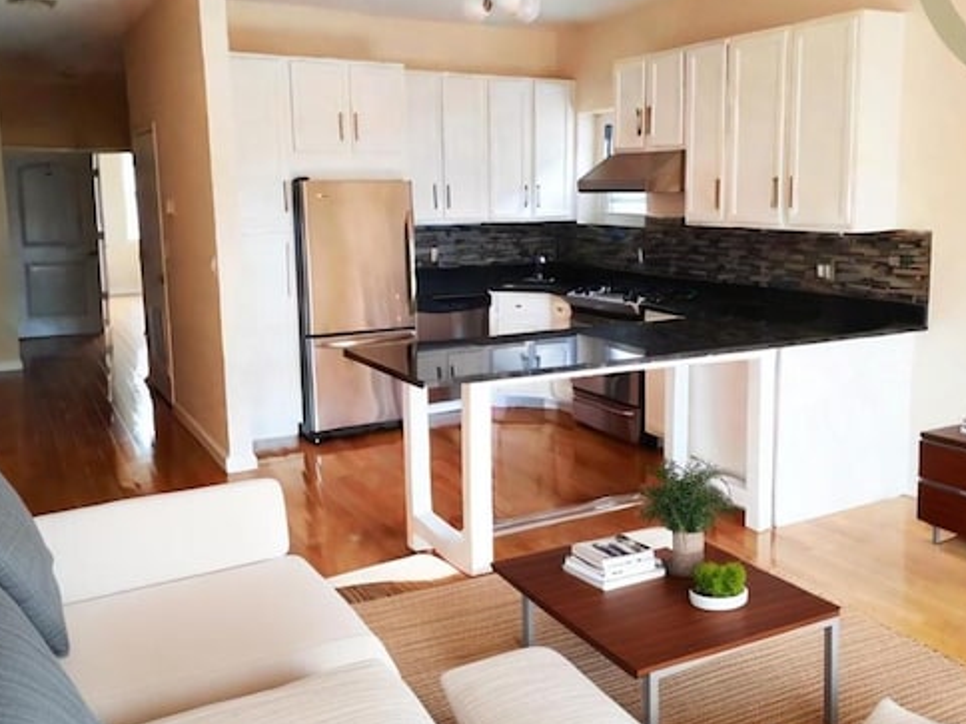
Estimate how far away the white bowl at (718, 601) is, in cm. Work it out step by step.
Edges: (689, 600), (748, 598)
Actual size ~ 15.6 cm
Size in pixels = sqrt((748 - 689)**2 + (600 - 598)**2) = 59 px
Focal length ~ 910 px
Depth = focal length * actual size / size in pixels = 910 * 15.6 / 59 = 240.6 cm
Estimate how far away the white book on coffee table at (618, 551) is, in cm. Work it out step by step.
Edges: (576, 558), (650, 546)
Actual size ~ 21.3 cm
Size in pixels = sqrt((650 - 576)**2 + (558 - 546)**2) = 75 px
Depth = focal length * actual size / size in pixels = 910 * 21.3 / 75 = 258.4 cm
